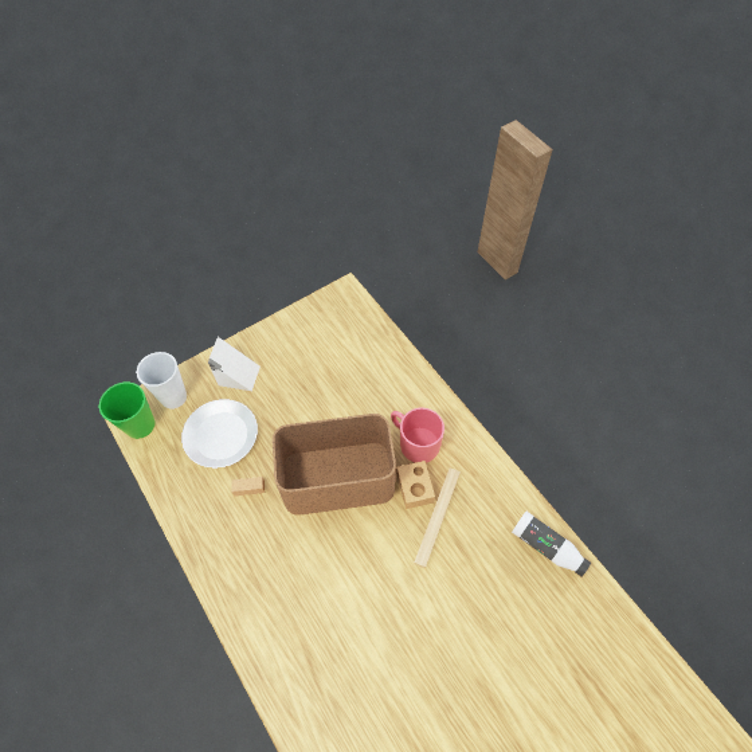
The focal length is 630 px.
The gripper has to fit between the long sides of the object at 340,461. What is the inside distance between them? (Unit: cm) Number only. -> 12
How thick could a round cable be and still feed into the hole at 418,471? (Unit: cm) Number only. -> 2
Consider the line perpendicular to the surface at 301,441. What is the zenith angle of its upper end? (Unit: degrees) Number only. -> 90
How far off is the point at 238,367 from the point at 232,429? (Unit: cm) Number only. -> 12
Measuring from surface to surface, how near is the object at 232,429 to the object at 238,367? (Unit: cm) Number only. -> 4
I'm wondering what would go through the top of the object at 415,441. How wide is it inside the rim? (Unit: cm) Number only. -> 7
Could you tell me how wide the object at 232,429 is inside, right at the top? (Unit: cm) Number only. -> 14
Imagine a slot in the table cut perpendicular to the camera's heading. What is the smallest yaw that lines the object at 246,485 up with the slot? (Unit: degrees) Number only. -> 7
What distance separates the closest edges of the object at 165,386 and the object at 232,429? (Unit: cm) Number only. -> 4
